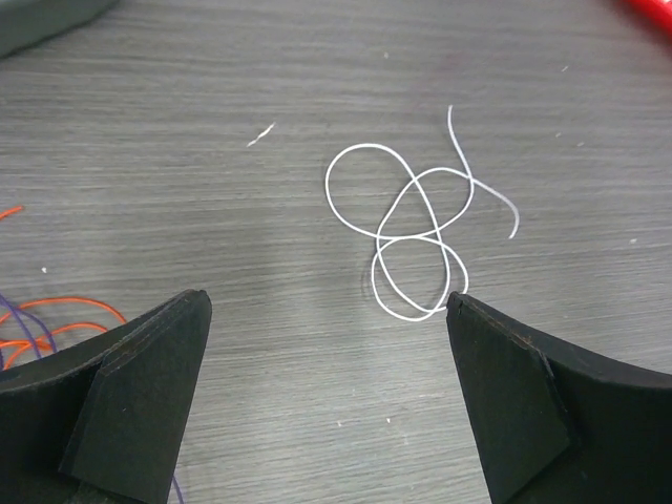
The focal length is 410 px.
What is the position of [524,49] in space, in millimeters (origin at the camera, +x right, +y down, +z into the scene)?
(151, -165, 329)

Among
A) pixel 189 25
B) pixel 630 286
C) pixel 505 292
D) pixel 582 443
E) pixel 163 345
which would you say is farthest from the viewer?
pixel 630 286

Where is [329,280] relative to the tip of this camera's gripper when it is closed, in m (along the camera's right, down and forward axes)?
(-0.002, 0.000, 0.132)

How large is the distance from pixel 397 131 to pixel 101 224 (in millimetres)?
209

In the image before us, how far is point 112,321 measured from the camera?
25.2 centimetres

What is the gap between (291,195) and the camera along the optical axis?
281 mm

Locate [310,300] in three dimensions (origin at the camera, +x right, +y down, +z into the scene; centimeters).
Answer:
(-1.8, 3.1, 27.8)

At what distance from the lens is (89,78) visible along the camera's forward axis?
0.26 m

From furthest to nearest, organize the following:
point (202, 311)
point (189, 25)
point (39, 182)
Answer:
point (189, 25) → point (39, 182) → point (202, 311)

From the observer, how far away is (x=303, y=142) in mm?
286

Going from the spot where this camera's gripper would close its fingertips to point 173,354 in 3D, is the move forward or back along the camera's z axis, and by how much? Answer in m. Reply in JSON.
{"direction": "back", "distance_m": 0.033}

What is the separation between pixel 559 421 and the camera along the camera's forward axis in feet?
0.25

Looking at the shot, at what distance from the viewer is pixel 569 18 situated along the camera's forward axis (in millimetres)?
341

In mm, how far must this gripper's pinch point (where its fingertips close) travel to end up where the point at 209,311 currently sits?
44

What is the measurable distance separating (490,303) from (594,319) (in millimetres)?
92

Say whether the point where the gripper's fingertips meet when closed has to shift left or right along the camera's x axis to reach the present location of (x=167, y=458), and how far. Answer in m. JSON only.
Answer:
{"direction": "left", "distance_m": 0.043}

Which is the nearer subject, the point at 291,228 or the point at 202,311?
the point at 202,311

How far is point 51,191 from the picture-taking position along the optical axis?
251 millimetres

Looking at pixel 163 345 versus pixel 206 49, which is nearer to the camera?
pixel 163 345

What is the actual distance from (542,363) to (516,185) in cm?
26.4

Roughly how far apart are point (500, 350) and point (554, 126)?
0.29 meters

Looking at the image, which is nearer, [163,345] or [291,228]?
[163,345]

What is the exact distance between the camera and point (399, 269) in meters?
0.29

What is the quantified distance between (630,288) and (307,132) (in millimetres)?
285

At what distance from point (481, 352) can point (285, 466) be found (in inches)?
7.87

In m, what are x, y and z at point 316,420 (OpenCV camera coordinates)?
(-0.014, 0.110, 0.272)

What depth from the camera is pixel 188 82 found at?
0.27 meters
